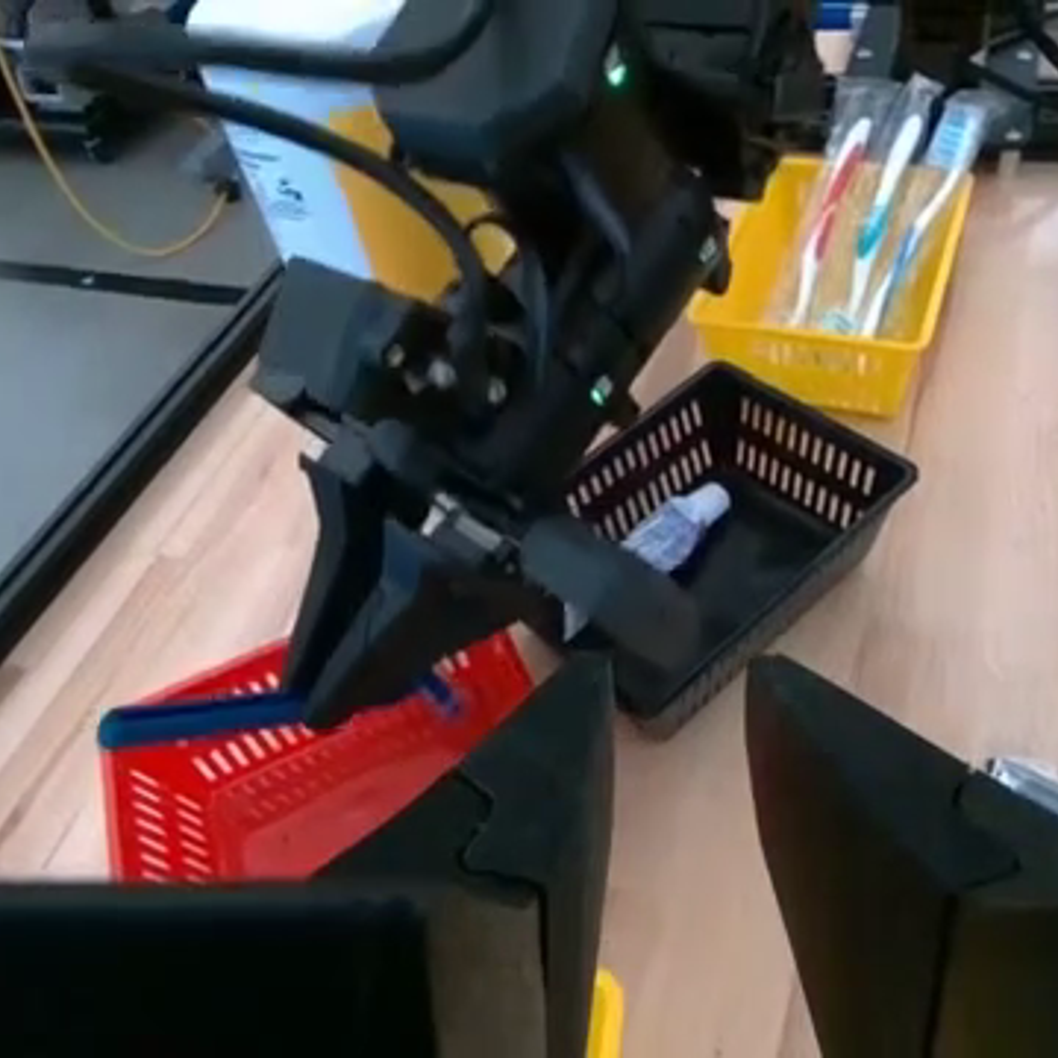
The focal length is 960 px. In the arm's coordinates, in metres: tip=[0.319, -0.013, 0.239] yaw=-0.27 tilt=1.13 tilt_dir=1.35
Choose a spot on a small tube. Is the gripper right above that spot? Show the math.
Small tube: pixel (674, 530)
Where the gripper would land: below the picture
Gap right in the picture ~ 0.001 m
Gap up in the picture ~ 0.228 m
Picture right, in the arm's axes = (cos(yaw), sin(yaw)) = (cos(-0.27), sin(-0.27)) = (0.964, -0.267)
Picture up, in the arm's axes = (-sin(yaw), cos(yaw)) = (0.267, 0.964)
Move = gap right * picture right + gap up * picture up = 0.001 * (0.964, -0.267) + 0.228 * (0.267, 0.964) = (0.062, 0.220) m
Goal = tip + move = (0.319, -0.013) + (0.062, 0.220) = (0.381, 0.207) m
Distance to move = sqrt(0.062**2 + 0.220**2) = 0.229 m
Lined up (within 0.02 m)? 0.229 >= 0.02, so no
